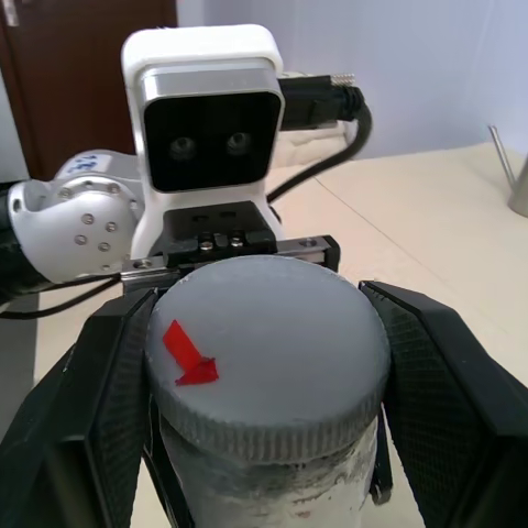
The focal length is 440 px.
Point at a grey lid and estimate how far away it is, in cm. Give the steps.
Pixel: (295, 340)
Edges: (147, 359), (388, 359)
Span in the image = 388 - 147 = 241 px
Actual span ~ 4.5 cm
Depth = focal length * actual span / span in the image = 440 * 4.5 / 241 = 8.2 cm
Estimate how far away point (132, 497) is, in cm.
7.3
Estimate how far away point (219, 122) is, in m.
0.128
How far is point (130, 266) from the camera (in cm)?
13.7
